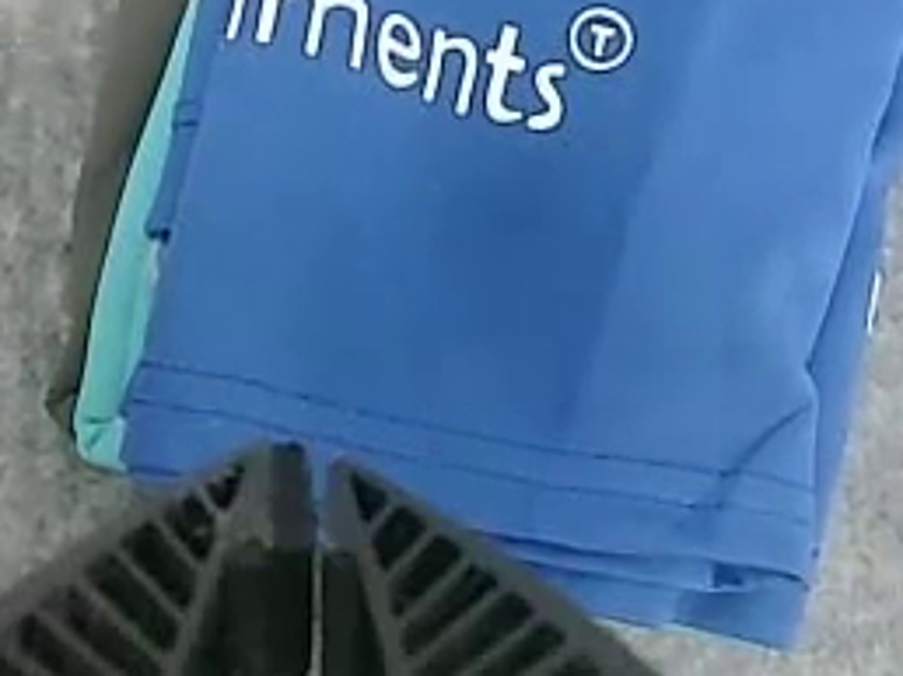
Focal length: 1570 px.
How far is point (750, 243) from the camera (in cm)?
29.5
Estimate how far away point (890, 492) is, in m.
0.37
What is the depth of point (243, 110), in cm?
27.4
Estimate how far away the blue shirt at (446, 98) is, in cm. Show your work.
Actual span ≈ 14.0 cm
Opposite edges: (181, 21), (883, 227)
Span in pixels = √((883 − 181)² + (227 − 21)²) = 732 px
Distance from the camera = focal length × actual span / span in pixels = 1570 × 14.0 / 732 = 30.0 cm
